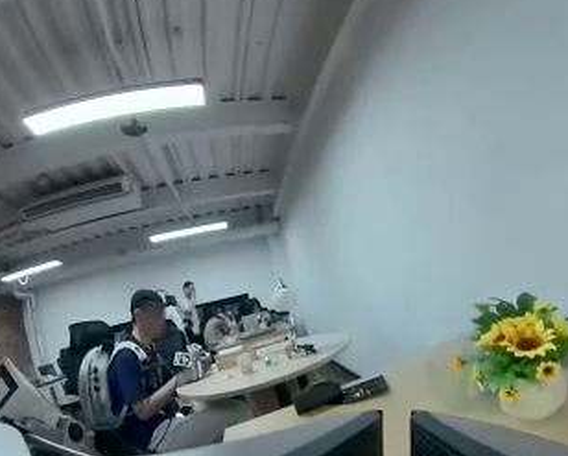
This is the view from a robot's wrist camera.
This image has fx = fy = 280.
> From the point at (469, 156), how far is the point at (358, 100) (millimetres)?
1029 millimetres.
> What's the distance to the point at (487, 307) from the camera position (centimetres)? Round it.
58 centimetres.
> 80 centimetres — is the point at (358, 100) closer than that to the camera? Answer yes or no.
No.
